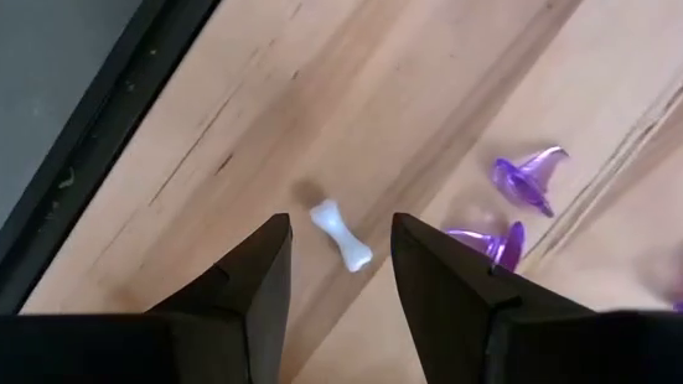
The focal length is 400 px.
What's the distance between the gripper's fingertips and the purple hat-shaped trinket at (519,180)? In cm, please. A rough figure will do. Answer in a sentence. The purple hat-shaped trinket at (519,180) sits 6 cm from the gripper's fingertips.
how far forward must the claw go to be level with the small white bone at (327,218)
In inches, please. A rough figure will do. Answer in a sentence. Only counting the approach direction, the small white bone at (327,218) is forward of the fingertip plane by 1 in.
